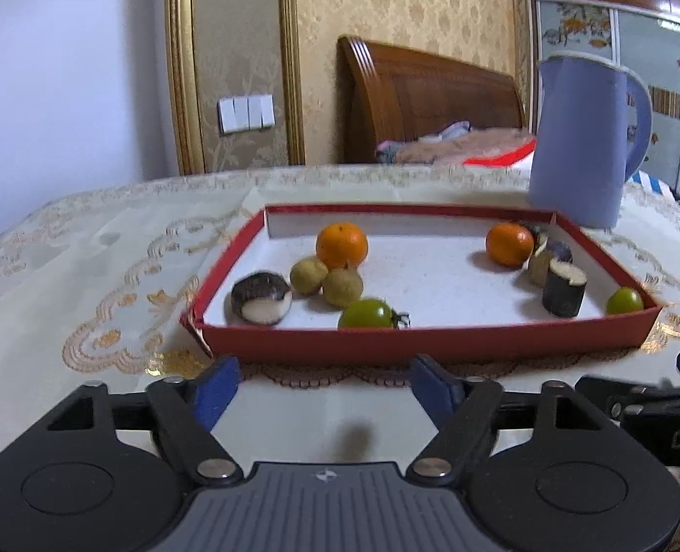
Identify the one closer to the camera: the shallow red box at (427, 341) or the spot at pixel (149, 320). -> the shallow red box at (427, 341)
Q: distance between the spot at pixel (294, 152) and the shallow red box at (427, 341)? Report lengths in inches. -> approximately 39.3 in
The spot at pixel (456, 403) further away than the spot at pixel (122, 118)? -> no
Range to the spot at pixel (190, 170)? Report lengths in inches. -> approximately 33.4 in
